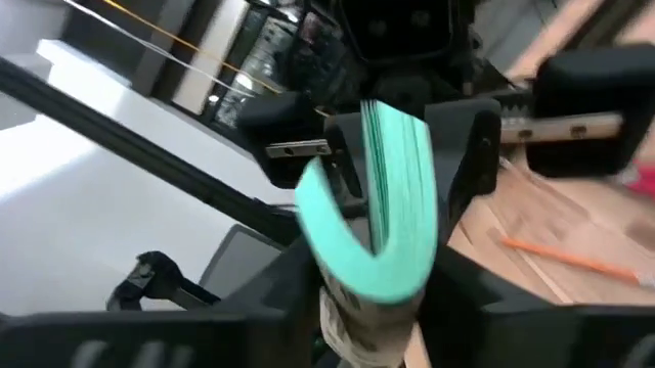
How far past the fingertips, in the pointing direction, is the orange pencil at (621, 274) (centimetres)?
16.6 cm
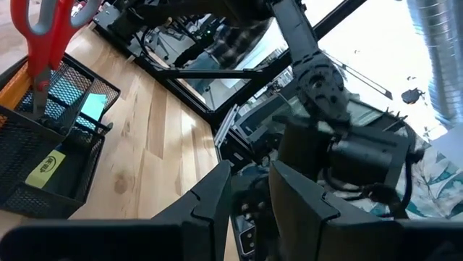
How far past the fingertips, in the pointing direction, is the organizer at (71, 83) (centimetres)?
14.9 cm
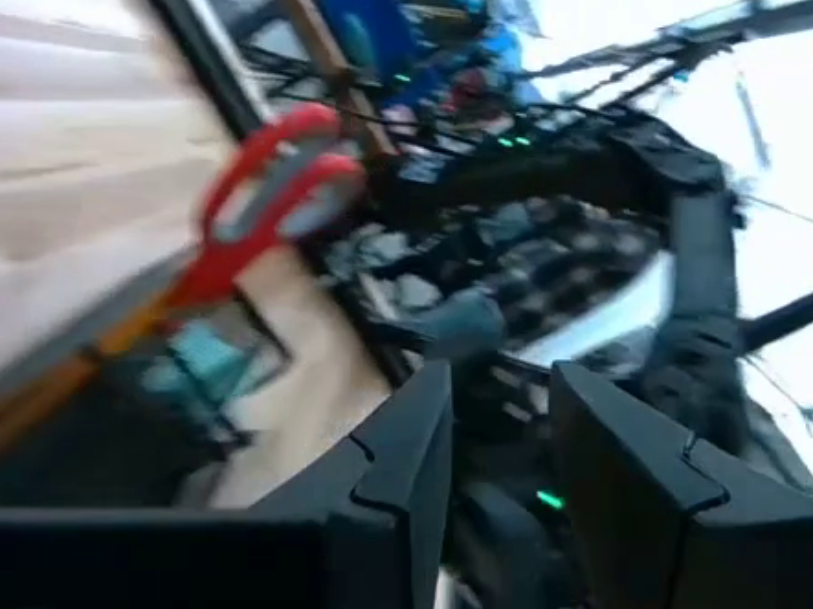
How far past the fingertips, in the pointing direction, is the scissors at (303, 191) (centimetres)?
15.2 cm
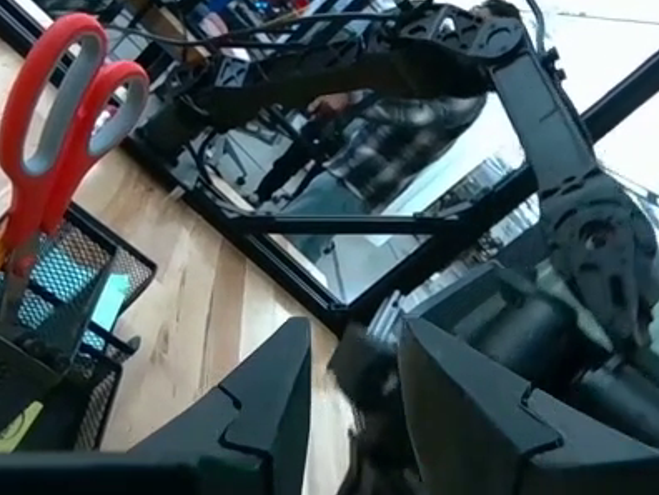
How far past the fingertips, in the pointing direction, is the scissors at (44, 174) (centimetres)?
12.4 cm
